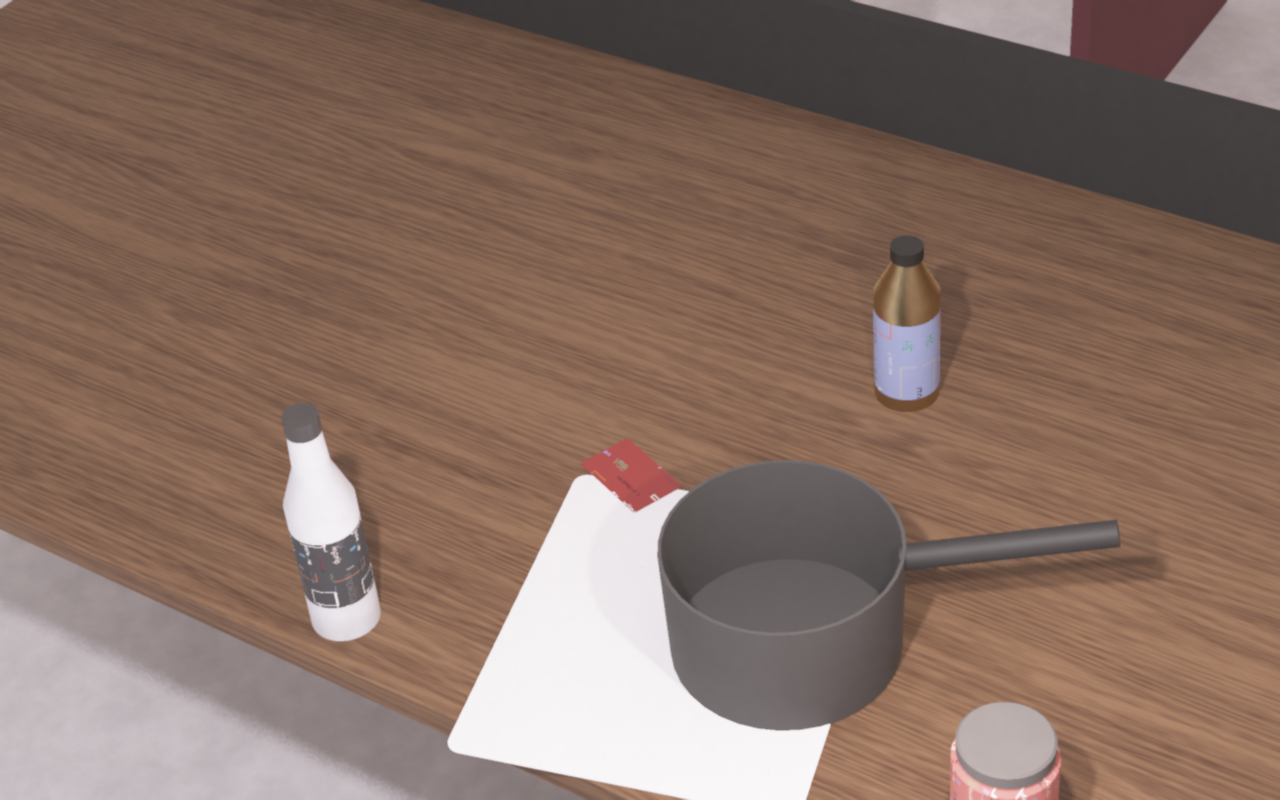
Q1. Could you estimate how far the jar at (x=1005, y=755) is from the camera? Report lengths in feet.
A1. 5.4

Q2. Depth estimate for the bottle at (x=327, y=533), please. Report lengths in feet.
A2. 6.1

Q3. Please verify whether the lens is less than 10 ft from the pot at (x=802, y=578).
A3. yes

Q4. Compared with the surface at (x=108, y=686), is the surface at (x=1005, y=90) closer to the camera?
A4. yes

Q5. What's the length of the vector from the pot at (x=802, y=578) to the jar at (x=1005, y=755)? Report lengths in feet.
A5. 1.1

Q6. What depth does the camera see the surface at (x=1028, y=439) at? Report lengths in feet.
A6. 6.8

